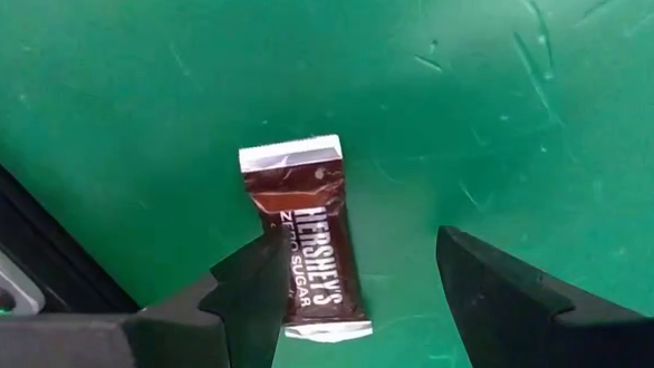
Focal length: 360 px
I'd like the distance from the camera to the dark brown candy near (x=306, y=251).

Roughly 4.5 inches from the viewpoint.

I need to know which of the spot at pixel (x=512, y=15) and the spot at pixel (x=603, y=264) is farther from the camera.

The spot at pixel (x=603, y=264), I'd say.

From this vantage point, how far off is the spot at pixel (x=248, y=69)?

4.1 inches.

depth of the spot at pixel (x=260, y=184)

4.2 inches.

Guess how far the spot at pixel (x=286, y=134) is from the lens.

Somewhere near 4.3 inches.

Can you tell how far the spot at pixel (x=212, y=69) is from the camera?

The spot at pixel (x=212, y=69) sits about 4.2 inches away.

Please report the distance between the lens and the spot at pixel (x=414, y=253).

Around 4.8 inches.

